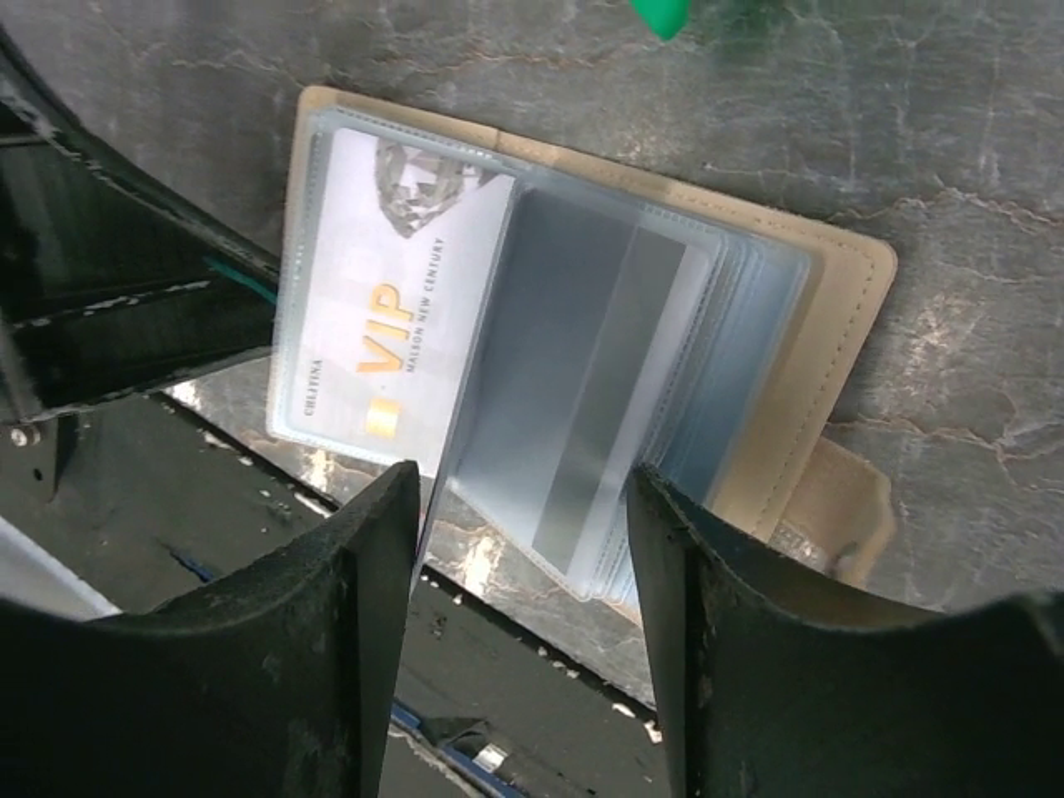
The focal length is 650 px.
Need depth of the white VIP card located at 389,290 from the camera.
~6.9 inches
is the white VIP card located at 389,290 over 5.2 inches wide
no
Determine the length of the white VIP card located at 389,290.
~3.5 inches
